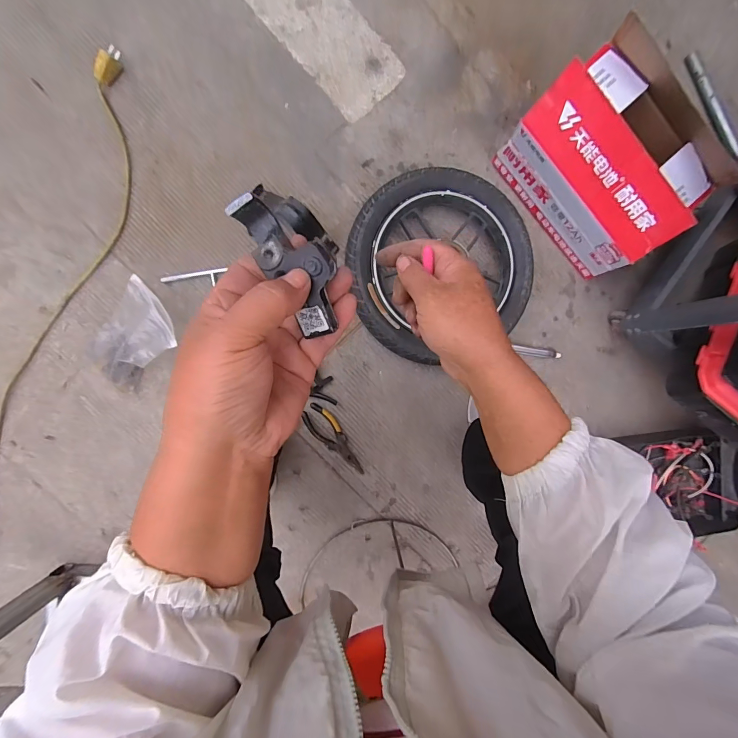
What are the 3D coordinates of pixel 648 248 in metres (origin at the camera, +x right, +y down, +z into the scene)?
(0.487, -0.208, 0.625)

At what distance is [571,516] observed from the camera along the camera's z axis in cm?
23.2

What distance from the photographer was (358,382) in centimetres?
77.2

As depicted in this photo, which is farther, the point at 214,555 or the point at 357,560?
the point at 357,560

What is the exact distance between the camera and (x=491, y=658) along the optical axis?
0.223 meters

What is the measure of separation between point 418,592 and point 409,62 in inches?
36.35

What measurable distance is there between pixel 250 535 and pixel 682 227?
2.533 ft

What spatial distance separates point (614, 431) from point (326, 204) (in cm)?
78.3

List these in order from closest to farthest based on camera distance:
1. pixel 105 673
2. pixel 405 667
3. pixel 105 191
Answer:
pixel 105 673 < pixel 405 667 < pixel 105 191

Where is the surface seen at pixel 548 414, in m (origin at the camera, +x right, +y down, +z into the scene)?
(0.129, 0.033, 0.253)

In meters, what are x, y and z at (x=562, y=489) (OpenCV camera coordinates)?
(0.133, 0.083, 0.240)

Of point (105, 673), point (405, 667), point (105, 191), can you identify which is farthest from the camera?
point (105, 191)

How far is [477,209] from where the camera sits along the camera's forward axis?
716 millimetres

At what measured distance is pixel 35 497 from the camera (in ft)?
2.539

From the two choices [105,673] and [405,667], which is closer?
[105,673]

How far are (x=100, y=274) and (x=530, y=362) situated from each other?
88.0 cm

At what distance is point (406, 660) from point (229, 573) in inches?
5.32

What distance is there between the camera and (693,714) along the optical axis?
15.6 cm

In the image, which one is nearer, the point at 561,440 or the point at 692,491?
the point at 561,440

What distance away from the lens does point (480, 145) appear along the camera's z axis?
2.564ft

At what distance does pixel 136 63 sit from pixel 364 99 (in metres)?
0.422

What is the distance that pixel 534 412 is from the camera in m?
0.253

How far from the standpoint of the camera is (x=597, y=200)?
638 millimetres
